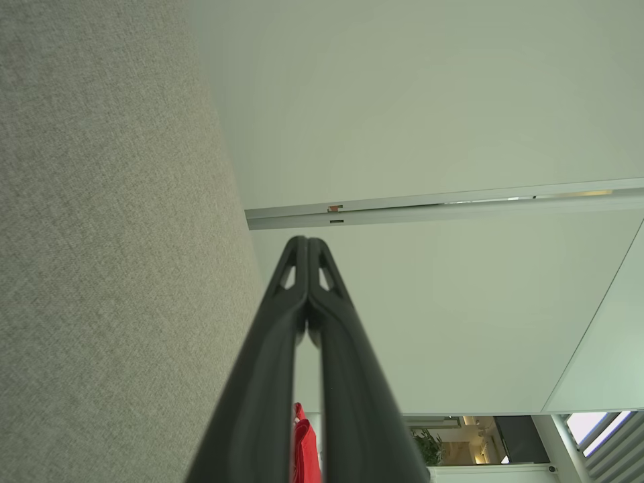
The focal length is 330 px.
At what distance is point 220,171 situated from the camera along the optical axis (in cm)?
34.8

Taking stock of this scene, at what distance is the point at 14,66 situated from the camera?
0.121 metres

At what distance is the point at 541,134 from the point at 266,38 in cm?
52.4

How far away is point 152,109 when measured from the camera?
0.728 ft

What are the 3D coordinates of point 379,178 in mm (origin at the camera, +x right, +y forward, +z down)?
(120, 717, -131)

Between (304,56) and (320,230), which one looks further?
(320,230)

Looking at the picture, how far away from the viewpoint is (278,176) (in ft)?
2.348

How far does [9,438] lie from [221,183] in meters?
0.271

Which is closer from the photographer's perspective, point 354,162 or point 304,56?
point 304,56

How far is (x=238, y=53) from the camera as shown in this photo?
1.827 ft

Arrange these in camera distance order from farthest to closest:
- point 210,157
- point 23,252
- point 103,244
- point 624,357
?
point 624,357 > point 210,157 > point 103,244 > point 23,252

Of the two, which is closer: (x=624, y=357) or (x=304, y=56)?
(x=304, y=56)

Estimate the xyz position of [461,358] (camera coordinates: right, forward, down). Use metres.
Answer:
(0.435, 1.087, 0.371)

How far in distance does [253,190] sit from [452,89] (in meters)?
0.440

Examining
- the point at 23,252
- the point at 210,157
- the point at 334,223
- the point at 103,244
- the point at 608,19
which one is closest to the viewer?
the point at 23,252

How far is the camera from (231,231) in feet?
1.202

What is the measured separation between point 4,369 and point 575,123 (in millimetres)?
807

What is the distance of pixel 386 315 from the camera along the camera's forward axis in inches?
38.89

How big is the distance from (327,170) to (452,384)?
35.19 inches

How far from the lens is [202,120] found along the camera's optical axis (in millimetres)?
308

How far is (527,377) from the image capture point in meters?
1.137

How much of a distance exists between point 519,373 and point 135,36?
1.327m

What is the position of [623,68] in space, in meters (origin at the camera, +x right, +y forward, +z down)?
(0.490, 0.547, -0.281)
